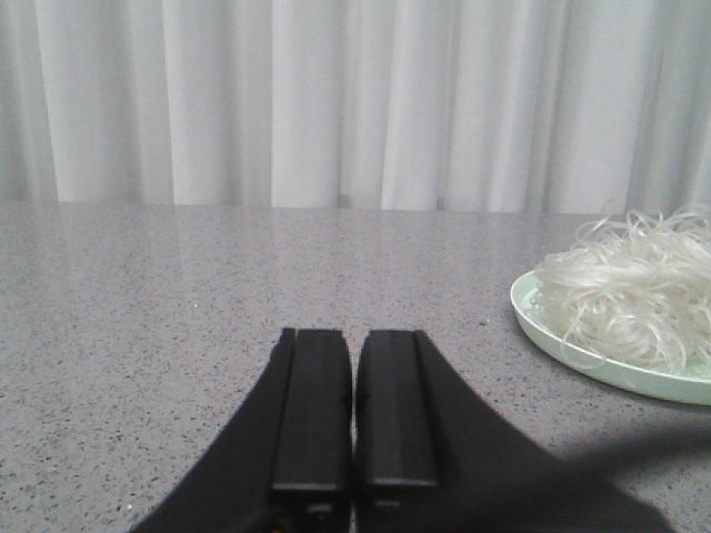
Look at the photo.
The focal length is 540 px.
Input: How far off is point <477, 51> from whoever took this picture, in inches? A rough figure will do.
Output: 27 inches.
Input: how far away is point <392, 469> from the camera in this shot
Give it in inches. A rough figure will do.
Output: 3 inches.
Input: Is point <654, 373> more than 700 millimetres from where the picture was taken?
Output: No.
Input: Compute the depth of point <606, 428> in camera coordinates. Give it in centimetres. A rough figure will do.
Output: 28 centimetres.
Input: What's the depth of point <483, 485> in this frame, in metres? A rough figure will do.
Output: 0.07 metres.
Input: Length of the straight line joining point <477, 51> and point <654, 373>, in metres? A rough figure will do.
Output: 0.50 metres.
